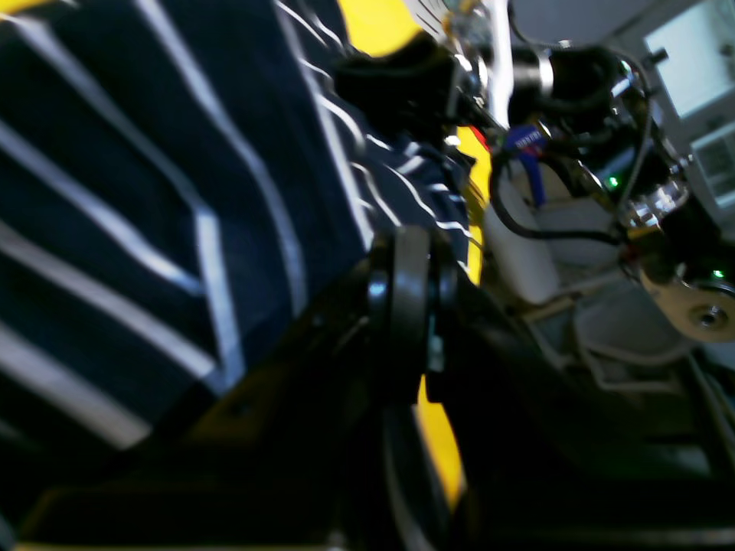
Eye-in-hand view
When the spot at pixel (553,143) and the T-shirt at (96,191) are compared by distance to the camera, the closer is the T-shirt at (96,191).
Measured in 3D, the distance from the T-shirt at (96,191) to the spot at pixel (135,162) is 1.8 cm.
The photo places the spot at pixel (382,318) at a depth of 9.4 cm.
